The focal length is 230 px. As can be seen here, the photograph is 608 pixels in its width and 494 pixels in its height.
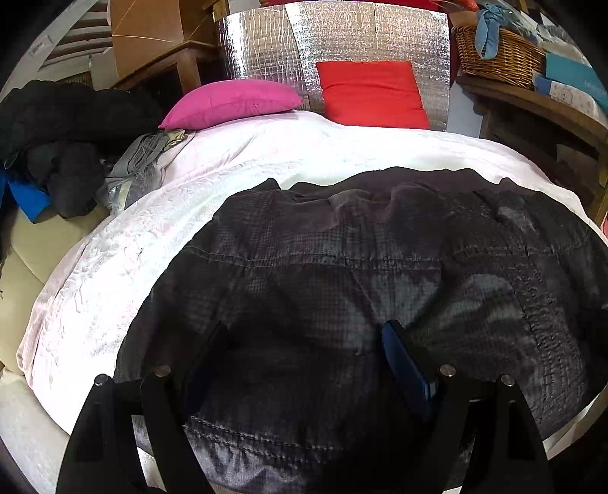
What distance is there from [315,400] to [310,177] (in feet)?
1.137

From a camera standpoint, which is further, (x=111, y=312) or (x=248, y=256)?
(x=111, y=312)

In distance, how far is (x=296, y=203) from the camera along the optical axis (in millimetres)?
215

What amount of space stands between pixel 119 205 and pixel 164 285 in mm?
438

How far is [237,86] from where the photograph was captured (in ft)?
1.568

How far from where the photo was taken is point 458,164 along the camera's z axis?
0.371m

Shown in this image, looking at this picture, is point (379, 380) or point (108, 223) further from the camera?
point (108, 223)

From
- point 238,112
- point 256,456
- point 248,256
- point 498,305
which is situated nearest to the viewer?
point 256,456

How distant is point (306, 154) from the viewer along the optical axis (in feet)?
1.523

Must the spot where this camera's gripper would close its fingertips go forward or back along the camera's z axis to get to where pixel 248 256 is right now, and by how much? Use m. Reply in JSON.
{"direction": "forward", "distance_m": 0.045}

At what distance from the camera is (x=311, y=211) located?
0.197 m

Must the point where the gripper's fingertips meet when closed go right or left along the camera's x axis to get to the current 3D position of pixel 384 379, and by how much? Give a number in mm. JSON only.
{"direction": "right", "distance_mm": 41}

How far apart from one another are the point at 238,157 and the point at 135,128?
1.020ft

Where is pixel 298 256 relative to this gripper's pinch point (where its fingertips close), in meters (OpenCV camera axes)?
(-0.002, -0.038, 0.033)

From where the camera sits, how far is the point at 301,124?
1.733ft

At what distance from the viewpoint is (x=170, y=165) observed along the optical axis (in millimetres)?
525

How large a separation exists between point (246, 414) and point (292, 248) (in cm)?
11.5

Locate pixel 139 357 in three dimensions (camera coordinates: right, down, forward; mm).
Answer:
(-102, 61, 112)

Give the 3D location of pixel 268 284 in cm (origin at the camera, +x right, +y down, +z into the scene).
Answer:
(-2.2, 1.6, 15.4)

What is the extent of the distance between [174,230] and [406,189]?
296mm

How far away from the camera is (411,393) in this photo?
0.234ft

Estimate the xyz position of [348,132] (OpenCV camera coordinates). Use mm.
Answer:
(123, -339, 543)

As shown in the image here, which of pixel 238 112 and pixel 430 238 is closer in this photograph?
pixel 430 238

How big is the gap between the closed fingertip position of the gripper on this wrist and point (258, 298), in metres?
0.033

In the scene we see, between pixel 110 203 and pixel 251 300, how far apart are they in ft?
1.740

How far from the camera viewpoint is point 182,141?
1.706 ft

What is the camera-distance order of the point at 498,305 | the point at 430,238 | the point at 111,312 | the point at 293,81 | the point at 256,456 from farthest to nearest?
the point at 293,81, the point at 111,312, the point at 430,238, the point at 498,305, the point at 256,456
